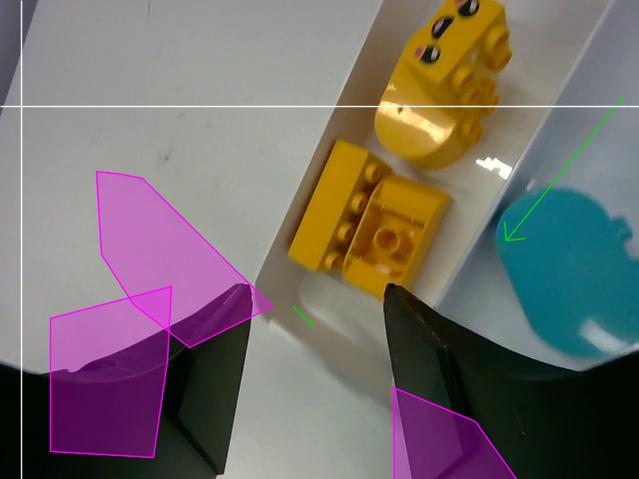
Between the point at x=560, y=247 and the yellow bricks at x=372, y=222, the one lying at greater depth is the yellow bricks at x=372, y=222.
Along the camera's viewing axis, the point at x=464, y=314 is one hundred eighty-four millimetres out.
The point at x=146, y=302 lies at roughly three hundred five millimetres from the camera.
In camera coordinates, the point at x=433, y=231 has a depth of one hundred eighty-four millimetres.
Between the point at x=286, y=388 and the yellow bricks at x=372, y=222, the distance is one hundred eighteen millimetres.
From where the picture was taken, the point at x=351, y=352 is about two hundred seventeen millimetres away.
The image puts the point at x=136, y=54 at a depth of three hundred twenty-eight millimetres.
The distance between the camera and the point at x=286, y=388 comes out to two hundred thirty-eight millimetres.
